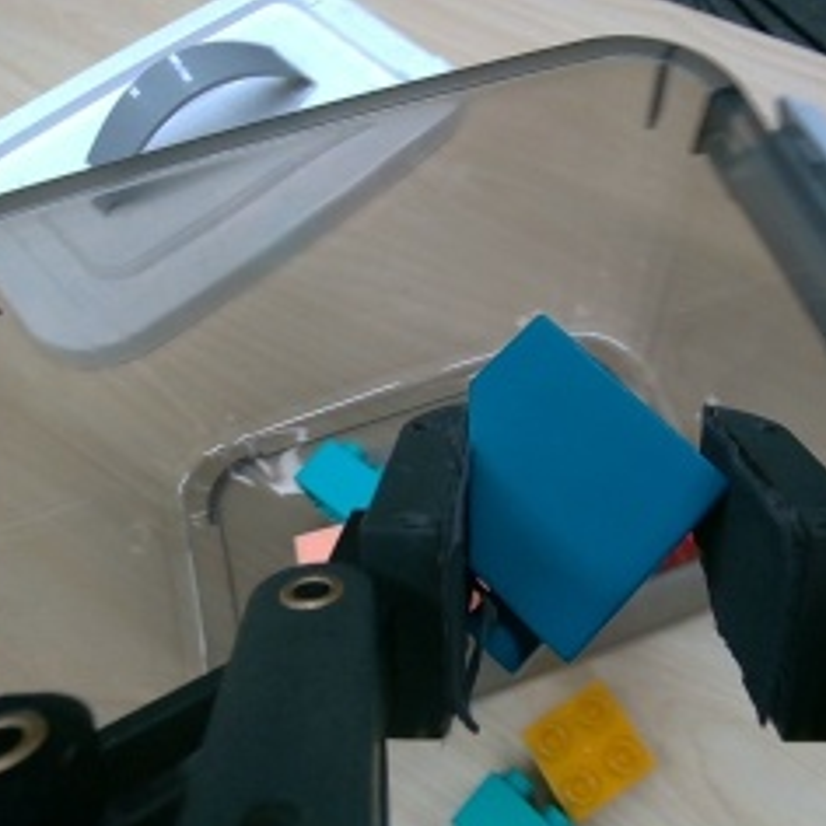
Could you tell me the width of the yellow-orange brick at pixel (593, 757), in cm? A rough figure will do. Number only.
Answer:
3
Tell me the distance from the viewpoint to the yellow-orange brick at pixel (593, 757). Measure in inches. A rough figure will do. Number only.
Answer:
9
